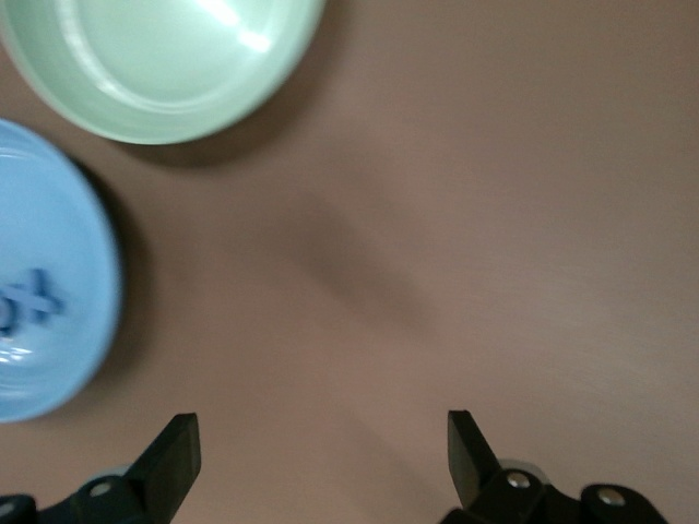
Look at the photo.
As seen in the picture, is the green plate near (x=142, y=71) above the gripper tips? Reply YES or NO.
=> YES.
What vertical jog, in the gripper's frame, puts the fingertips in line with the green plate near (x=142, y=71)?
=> Shift 0.166 m up.
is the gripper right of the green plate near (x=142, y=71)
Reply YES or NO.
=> YES.
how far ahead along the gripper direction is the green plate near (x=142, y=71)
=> Roughly 0.115 m ahead of the tips.
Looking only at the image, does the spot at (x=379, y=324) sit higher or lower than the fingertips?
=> In the image, the spot at (x=379, y=324) appears higher than the fingertips.
